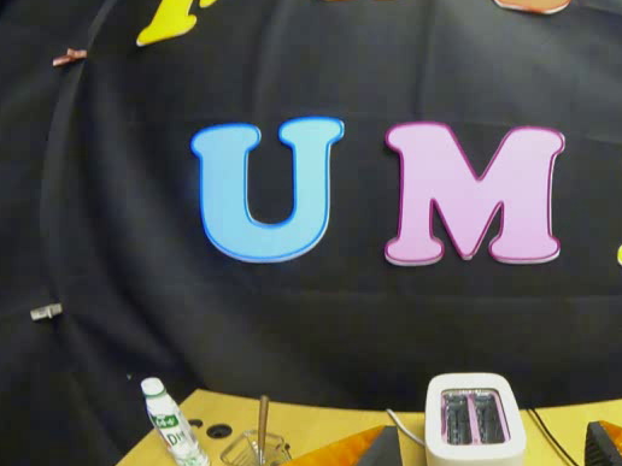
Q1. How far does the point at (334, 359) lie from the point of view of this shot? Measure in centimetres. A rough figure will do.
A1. 76 centimetres

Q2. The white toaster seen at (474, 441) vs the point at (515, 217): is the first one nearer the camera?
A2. yes

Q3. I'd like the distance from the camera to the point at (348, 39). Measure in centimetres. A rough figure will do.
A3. 70 centimetres

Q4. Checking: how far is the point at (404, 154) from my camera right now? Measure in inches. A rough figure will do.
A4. 27 inches

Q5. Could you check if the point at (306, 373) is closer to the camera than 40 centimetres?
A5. no

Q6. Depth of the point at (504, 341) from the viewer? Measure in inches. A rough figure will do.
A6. 26 inches

